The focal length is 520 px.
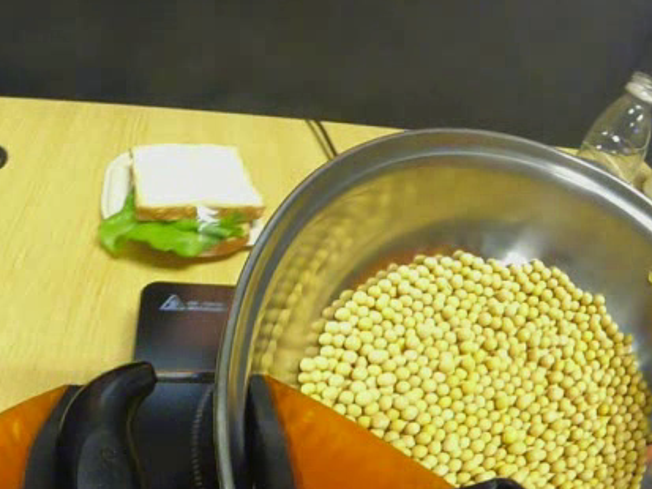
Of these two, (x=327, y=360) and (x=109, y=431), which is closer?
(x=109, y=431)

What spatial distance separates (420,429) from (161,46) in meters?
0.550

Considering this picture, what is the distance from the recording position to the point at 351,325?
208mm

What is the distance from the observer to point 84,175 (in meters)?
0.410

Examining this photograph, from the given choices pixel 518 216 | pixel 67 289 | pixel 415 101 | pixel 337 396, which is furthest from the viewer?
pixel 415 101

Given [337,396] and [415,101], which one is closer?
[337,396]

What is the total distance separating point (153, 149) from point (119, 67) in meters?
0.237

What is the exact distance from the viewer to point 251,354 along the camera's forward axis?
0.129m

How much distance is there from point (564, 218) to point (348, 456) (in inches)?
7.90

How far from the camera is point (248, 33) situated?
21.72 inches

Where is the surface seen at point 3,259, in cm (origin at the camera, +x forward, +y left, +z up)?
(31.3, 23.0, -2.0)

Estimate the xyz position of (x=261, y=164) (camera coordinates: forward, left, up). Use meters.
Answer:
(0.490, 0.063, 0.089)

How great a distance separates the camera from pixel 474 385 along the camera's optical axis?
20.5cm

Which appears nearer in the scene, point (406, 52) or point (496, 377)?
point (496, 377)

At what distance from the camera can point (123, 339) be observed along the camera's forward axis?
0.981 feet

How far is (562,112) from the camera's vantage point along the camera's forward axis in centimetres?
75.0

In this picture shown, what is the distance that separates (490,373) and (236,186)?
0.844ft

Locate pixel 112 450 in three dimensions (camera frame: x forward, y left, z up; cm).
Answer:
(10.1, 4.4, -5.6)

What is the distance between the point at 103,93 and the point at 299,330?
530 millimetres

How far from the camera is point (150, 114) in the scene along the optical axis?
0.514m

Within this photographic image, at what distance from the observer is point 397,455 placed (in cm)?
10.3

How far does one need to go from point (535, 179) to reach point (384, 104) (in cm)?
46.8

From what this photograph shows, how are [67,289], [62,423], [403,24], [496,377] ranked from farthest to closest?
1. [403,24]
2. [67,289]
3. [496,377]
4. [62,423]
